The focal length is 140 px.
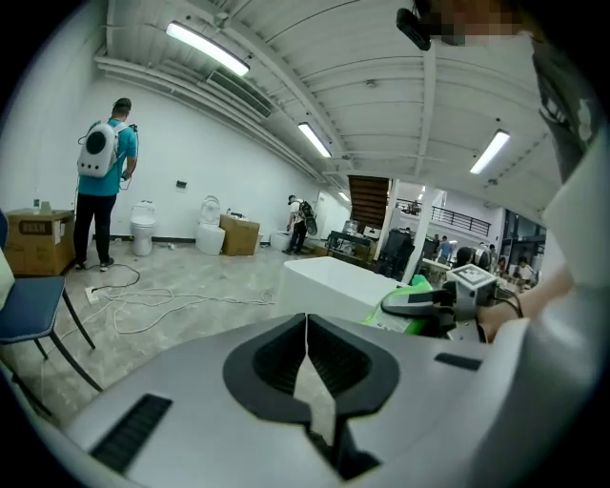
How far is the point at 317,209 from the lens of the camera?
18.746 feet

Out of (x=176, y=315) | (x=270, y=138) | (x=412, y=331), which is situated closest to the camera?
(x=412, y=331)

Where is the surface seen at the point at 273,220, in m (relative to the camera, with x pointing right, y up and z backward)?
(-0.921, 0.696, -4.173)

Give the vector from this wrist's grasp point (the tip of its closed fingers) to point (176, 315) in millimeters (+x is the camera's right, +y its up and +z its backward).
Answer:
(-958, -477, -690)

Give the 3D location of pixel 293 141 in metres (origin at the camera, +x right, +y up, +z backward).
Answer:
(-0.292, 2.709, -3.320)

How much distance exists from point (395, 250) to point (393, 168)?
222.0 cm

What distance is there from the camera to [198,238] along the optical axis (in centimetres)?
225.9

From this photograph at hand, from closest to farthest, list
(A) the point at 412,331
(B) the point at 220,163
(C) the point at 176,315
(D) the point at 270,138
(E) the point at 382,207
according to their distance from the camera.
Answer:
(A) the point at 412,331 < (C) the point at 176,315 < (B) the point at 220,163 < (D) the point at 270,138 < (E) the point at 382,207

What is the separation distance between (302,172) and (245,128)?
241.8 cm

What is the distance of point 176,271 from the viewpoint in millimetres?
1363

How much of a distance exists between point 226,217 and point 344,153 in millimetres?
2973

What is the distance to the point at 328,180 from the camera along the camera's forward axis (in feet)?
16.19

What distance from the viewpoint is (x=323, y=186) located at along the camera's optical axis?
563.9cm

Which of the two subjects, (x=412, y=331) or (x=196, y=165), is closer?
(x=412, y=331)

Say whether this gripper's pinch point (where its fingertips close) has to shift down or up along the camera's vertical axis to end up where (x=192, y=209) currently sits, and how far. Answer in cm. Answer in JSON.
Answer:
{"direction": "up", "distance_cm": 72.8}

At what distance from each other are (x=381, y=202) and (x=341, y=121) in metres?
2.98

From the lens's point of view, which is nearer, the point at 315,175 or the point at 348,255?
the point at 348,255

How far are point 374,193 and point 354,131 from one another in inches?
93.39

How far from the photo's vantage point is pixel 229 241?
2383 mm

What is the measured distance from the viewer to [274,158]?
356.2 centimetres

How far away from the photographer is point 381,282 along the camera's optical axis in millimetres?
1073

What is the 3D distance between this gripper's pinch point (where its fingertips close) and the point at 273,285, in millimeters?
1795

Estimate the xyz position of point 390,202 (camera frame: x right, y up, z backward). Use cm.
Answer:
(246.6, 119.4, -368.6)

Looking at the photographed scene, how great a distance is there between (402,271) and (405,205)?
271.43 inches

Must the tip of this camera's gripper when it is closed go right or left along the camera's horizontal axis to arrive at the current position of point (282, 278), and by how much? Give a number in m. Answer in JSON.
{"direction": "left", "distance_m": 0.138}

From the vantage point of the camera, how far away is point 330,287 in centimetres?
67.5

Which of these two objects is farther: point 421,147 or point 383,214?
point 383,214
